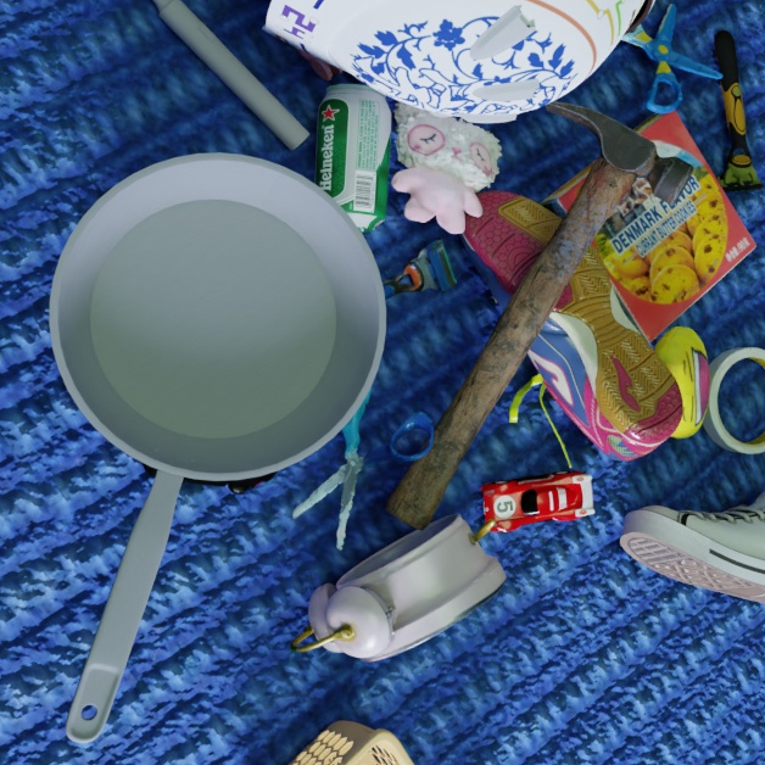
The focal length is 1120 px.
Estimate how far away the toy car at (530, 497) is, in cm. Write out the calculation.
Edges: (484, 509), (593, 493)
Real size across the view ~ 8.8 cm
Size in pixels = sqrt((593 - 484)**2 + (509 - 493)**2) = 110 px
Depth = focal length * real size / size in pixels = 1120 * 8.8 / 110 = 89.6 cm
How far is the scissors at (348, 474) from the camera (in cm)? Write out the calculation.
Edges: (431, 420), (336, 548)
Real size across the view ~ 11.3 cm
Size in pixels = sqrt((431 - 336)**2 + (548 - 420)**2) = 159 px
Depth = focal length * real size / size in pixels = 1120 * 11.3 / 159 = 79.6 cm
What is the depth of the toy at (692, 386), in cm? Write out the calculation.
Edges: (674, 326), (696, 432)
Real size across the view ~ 9.0 cm
Size in pixels = sqrt((696 - 674)**2 + (432 - 326)**2) = 108 px
Depth = focal length * real size / size in pixels = 1120 * 9.0 / 108 = 93.3 cm
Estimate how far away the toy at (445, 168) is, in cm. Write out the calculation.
Edges: (395, 141), (499, 170)
Real size across the view ~ 8.1 cm
Size in pixels = sqrt((499 - 395)**2 + (170 - 141)**2) = 108 px
Depth = focal length * real size / size in pixels = 1120 * 8.1 / 108 = 84.0 cm
